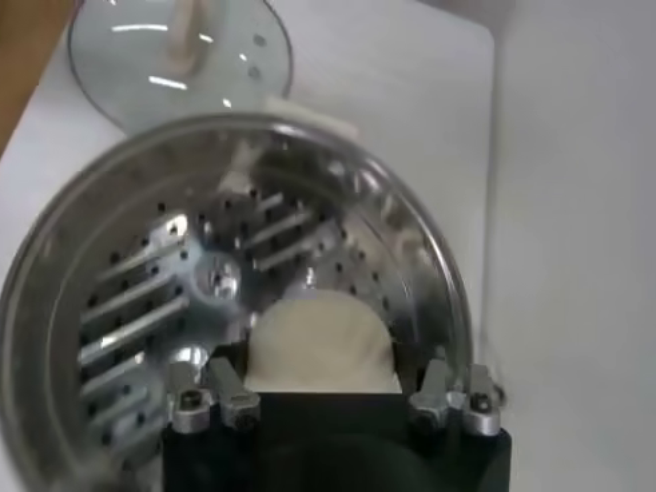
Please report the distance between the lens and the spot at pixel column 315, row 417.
about 15.1 centimeters

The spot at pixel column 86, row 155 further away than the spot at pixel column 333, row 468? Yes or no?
yes

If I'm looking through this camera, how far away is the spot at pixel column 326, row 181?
about 36.3 centimeters

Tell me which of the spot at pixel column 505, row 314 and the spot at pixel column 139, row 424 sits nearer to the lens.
the spot at pixel column 139, row 424

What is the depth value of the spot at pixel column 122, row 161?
about 27.6 centimeters

